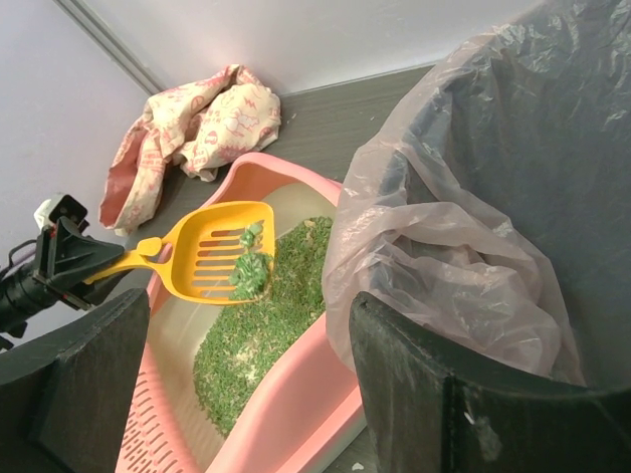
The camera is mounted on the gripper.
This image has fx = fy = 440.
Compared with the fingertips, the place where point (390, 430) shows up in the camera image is lower.
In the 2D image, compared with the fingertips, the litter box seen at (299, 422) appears lower.
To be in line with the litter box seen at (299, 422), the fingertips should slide 4 cm to the right.
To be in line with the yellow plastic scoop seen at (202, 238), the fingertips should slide 5 cm to the left.
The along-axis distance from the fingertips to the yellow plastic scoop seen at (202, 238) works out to 21 cm.
